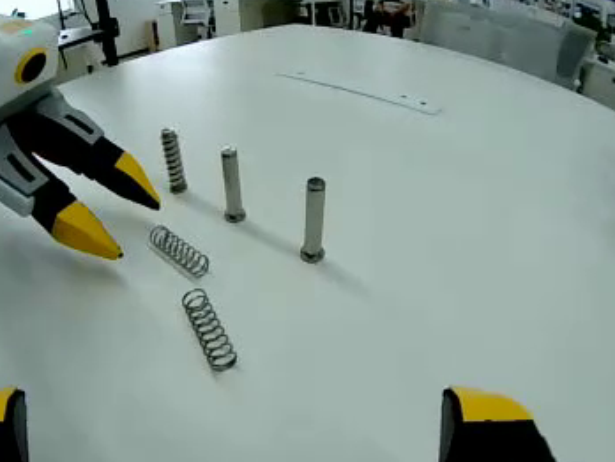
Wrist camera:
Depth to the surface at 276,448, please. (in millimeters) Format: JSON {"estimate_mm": 153}
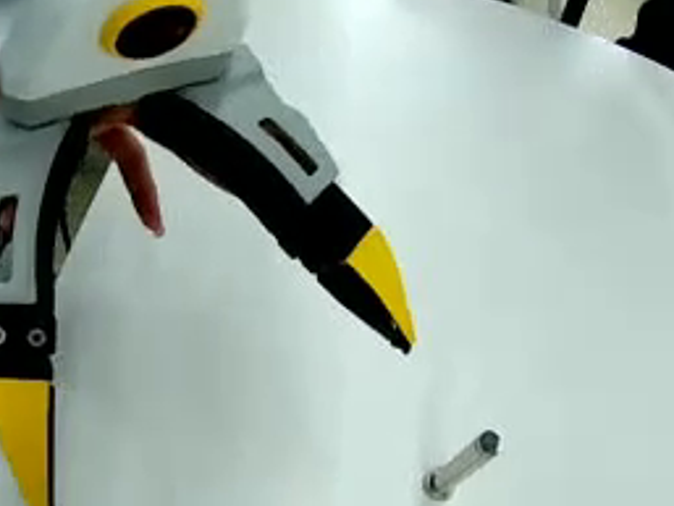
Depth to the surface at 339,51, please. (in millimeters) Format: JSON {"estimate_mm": 496}
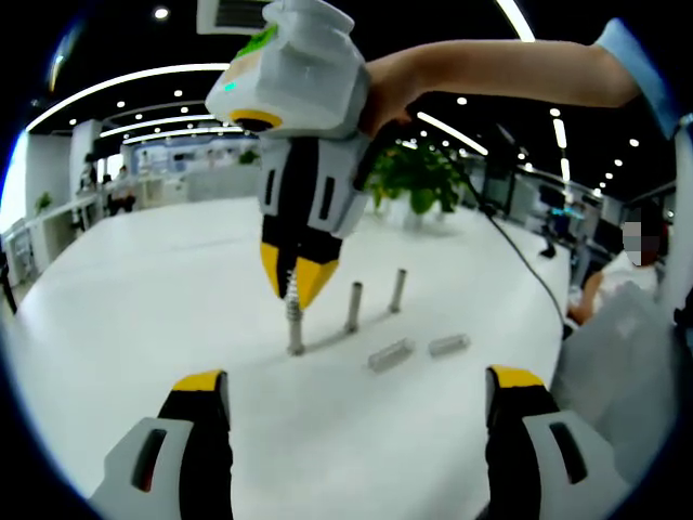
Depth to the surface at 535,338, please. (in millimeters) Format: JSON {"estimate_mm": 252}
